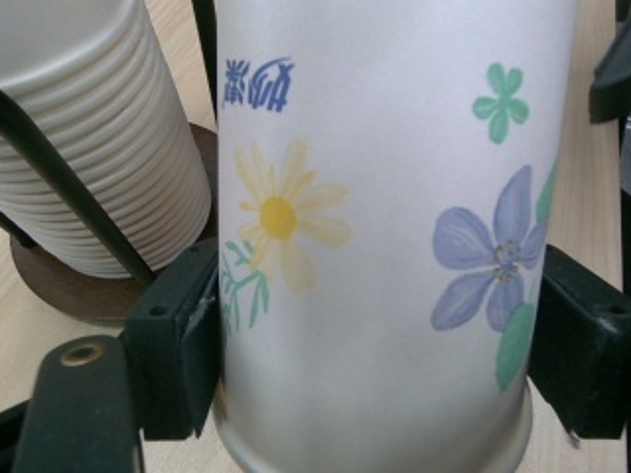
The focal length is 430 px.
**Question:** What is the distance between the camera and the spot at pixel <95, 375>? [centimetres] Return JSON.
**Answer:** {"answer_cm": 5.9}

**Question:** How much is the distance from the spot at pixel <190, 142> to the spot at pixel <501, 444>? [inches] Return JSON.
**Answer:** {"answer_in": 5.6}

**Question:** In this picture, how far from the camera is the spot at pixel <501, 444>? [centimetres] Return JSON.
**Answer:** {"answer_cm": 6.5}

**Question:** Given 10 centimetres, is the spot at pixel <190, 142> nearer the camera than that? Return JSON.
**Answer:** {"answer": false}

